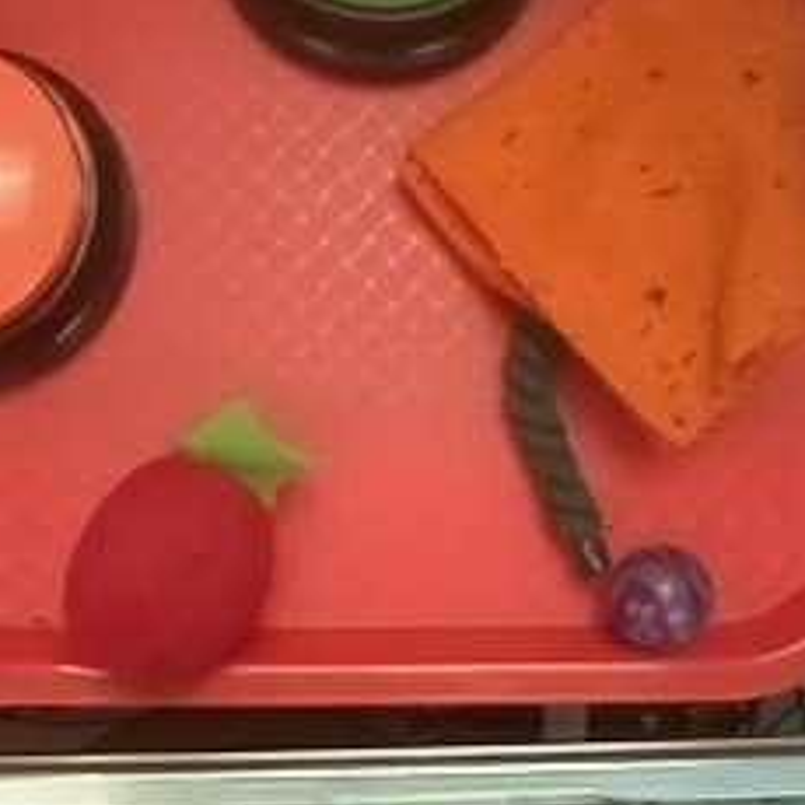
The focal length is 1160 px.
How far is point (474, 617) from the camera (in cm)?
29.4
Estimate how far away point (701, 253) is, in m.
0.266
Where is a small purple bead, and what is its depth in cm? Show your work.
Location: (659, 593)
Opposite edges: (603, 600), (712, 600)
Size in pixels = 712 − 603 = 109 px
Real size ≈ 2.6 cm
Distance from the camera = focal length × real size ÷ size in pixels = 1160 × 2.6 ÷ 109 = 27.7 cm
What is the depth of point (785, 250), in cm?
25.5
